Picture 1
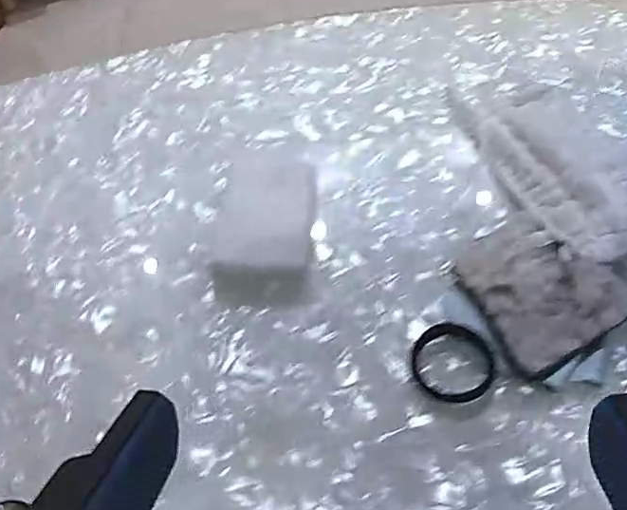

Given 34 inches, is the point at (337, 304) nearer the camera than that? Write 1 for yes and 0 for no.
1
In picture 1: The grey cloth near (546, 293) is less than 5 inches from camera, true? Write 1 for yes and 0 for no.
0
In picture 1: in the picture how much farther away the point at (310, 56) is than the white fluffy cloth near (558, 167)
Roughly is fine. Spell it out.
five inches
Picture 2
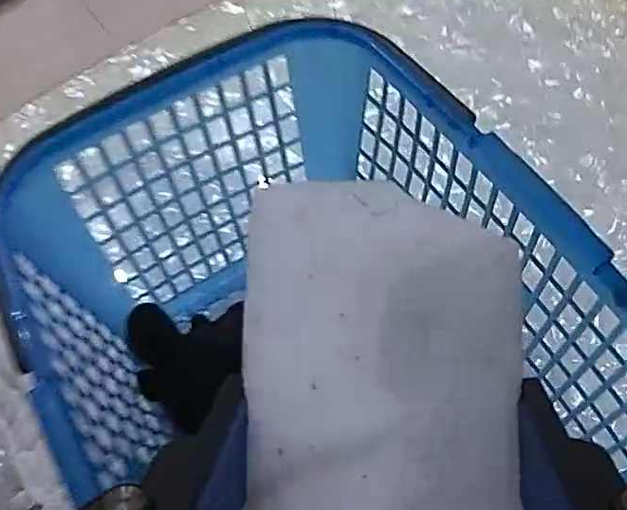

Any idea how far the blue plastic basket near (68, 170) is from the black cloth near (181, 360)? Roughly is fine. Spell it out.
four inches
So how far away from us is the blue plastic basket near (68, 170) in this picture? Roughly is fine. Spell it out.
nine inches
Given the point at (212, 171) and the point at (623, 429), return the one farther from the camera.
the point at (212, 171)
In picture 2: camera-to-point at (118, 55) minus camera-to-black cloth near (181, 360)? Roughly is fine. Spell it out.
eight inches
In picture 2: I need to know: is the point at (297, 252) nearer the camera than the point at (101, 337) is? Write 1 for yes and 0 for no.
1
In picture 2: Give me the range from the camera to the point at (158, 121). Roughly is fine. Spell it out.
nine inches
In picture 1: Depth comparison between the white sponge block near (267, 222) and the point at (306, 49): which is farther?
the point at (306, 49)
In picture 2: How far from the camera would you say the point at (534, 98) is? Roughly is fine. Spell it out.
sixteen inches
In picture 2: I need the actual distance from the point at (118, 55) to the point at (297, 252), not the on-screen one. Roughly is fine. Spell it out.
sixteen inches
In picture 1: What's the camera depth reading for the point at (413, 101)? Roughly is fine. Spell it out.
eighteen inches
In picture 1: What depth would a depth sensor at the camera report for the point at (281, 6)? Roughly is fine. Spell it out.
fifty-two inches
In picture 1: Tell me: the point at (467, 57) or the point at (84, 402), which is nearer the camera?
the point at (84, 402)
